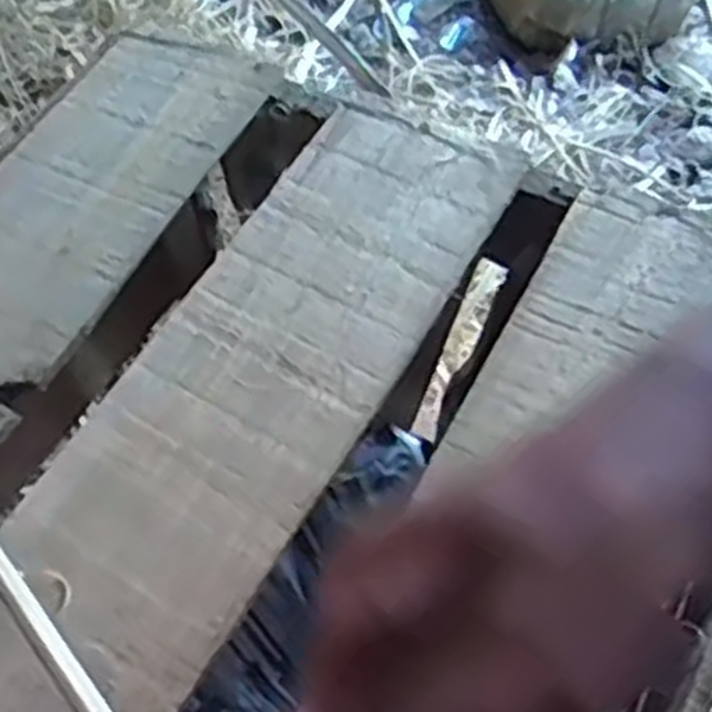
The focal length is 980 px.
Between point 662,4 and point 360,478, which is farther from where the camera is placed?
point 662,4

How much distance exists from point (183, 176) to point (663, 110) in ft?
2.665

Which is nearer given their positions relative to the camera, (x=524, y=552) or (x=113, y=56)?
(x=524, y=552)

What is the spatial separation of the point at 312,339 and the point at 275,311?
2.1cm

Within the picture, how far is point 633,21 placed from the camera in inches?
43.64

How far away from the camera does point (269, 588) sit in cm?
59.5

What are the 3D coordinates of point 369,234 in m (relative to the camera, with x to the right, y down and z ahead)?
(0.005, -0.052, 0.420)

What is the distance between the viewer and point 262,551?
34.3 centimetres

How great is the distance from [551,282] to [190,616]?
0.197m

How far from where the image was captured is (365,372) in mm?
384

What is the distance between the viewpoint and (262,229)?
16.59 inches

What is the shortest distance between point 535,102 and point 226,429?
2.615ft

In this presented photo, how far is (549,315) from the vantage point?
401mm

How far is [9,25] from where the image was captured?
0.874 metres

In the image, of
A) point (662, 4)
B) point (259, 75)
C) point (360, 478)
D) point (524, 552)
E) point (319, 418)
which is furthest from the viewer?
point (662, 4)

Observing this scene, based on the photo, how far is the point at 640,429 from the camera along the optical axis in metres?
0.233

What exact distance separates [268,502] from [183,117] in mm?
200

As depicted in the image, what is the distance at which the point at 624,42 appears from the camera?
1118 mm

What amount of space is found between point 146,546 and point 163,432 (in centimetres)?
4.5

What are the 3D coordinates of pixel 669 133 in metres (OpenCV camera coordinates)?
(0.336, -0.242, 1.086)

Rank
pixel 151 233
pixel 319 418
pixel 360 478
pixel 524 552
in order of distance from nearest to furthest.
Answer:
pixel 524 552 → pixel 319 418 → pixel 151 233 → pixel 360 478

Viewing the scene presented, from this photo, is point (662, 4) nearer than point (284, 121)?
No

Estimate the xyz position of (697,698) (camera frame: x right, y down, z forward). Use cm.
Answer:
(11.0, 11.1, 32.8)
